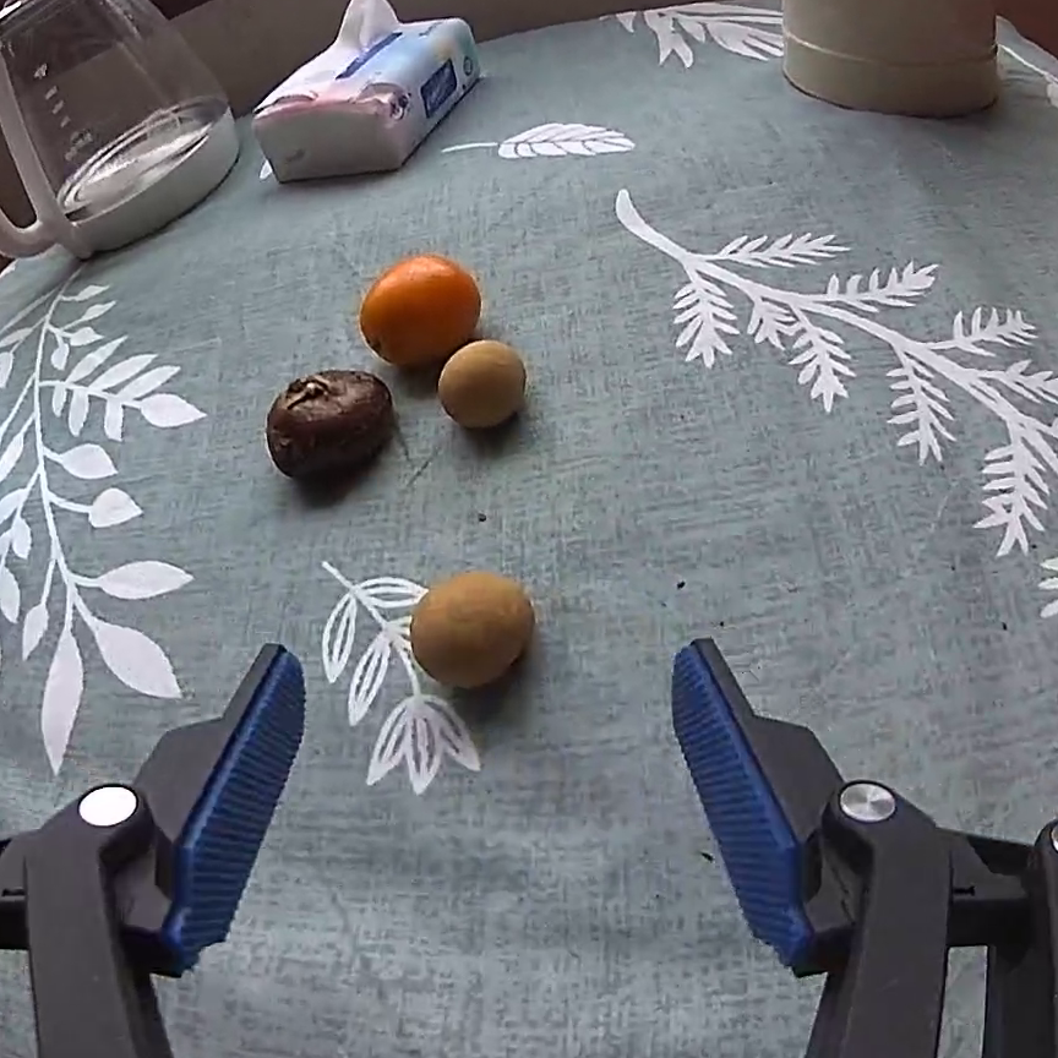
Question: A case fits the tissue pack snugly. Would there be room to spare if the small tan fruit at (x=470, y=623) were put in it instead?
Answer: Yes.

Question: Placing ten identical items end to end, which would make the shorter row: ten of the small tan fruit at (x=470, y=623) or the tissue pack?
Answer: The small tan fruit.

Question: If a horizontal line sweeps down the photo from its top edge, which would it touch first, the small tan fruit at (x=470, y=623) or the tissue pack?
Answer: The tissue pack.

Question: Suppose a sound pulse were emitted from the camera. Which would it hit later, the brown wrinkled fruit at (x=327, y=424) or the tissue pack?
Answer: The tissue pack.

